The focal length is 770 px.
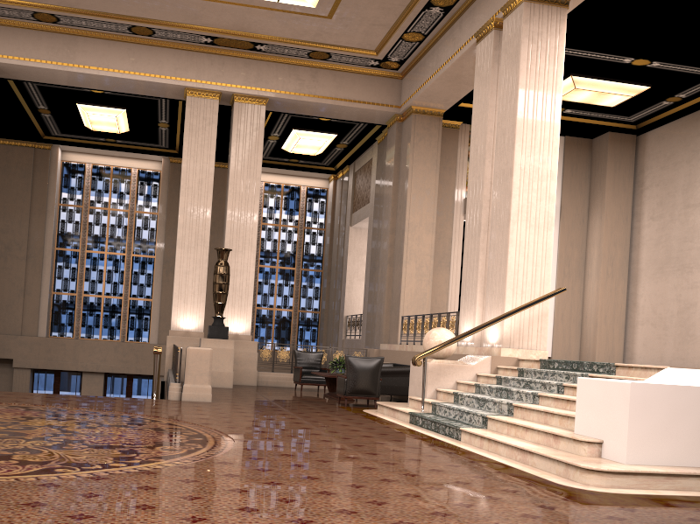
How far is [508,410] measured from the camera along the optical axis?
868 centimetres

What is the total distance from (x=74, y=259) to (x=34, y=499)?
20207mm

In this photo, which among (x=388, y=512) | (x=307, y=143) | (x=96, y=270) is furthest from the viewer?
(x=96, y=270)

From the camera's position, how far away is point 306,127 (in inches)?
790

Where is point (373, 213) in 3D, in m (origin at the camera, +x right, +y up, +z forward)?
(0.59, 1.21, 19.94)

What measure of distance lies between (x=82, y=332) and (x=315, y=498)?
1994 cm

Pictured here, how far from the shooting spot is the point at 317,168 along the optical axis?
2426cm

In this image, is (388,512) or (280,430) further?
(280,430)

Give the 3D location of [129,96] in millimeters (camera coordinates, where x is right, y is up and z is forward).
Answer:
(-5184, 3866, 18314)

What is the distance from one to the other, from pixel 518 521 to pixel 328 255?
20.1 m

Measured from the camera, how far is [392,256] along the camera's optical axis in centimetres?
1777

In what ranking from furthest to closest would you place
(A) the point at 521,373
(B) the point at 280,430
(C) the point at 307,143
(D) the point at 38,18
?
(C) the point at 307,143 → (D) the point at 38,18 → (A) the point at 521,373 → (B) the point at 280,430

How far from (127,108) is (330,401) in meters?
10.2

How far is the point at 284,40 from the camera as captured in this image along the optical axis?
54.3 ft

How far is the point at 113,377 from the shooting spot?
74.2 ft

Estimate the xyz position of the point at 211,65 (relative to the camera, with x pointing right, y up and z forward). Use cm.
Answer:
(-300, 424, 1702)

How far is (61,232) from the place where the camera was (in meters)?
23.1

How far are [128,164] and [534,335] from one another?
1606 cm

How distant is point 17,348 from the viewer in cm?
2153

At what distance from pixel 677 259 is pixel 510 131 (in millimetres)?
7021

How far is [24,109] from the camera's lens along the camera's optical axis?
19579mm

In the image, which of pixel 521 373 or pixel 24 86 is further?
pixel 24 86

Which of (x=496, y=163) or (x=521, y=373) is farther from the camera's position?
(x=496, y=163)
